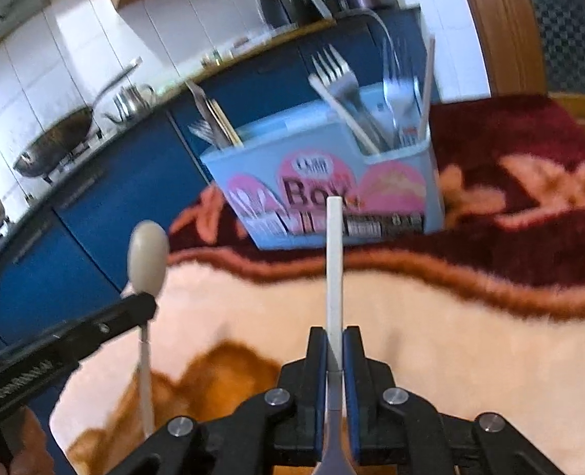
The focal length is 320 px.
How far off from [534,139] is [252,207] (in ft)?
1.00

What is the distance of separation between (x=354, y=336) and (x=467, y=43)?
1542 mm

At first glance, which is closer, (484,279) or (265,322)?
(484,279)

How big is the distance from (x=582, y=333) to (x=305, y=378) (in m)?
0.15

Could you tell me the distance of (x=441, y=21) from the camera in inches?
42.94

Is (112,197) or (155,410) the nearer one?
(155,410)

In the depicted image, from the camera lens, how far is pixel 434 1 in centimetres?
103.9

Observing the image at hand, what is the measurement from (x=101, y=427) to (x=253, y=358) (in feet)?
0.58

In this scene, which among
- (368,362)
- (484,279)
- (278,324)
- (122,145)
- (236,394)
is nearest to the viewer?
(368,362)

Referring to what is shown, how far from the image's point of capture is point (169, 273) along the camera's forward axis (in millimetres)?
360

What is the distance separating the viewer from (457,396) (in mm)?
124

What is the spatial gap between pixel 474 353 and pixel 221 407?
0.16m

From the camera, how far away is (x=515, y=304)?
14.3 cm

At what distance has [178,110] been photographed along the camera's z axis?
741 mm

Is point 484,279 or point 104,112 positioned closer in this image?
point 484,279

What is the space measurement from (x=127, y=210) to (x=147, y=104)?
1.809 ft

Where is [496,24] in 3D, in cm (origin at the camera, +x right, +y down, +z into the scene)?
(77.4, -88.6, 84.8)

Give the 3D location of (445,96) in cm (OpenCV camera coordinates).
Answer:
(76.3, -74.6, 136.7)

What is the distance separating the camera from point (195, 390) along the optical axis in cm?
20.5

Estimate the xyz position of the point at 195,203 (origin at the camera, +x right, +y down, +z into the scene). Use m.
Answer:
(-0.164, -0.058, 0.510)

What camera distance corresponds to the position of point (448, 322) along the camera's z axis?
15.8 cm

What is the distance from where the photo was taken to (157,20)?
3.318 ft

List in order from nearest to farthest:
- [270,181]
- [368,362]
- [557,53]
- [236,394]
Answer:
[368,362], [236,394], [270,181], [557,53]
